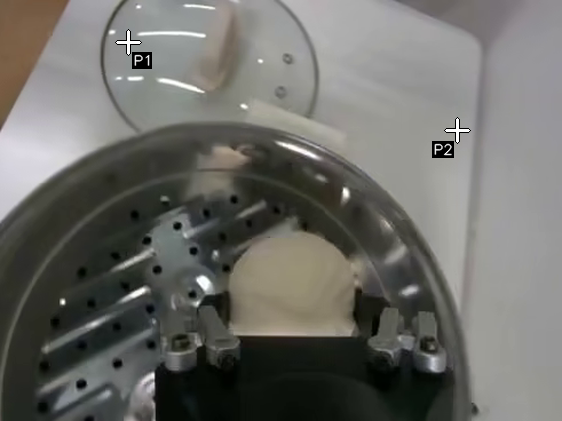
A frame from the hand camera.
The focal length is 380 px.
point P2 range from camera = 22.4 inches
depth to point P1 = 18.8 inches
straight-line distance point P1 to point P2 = 18.9 inches
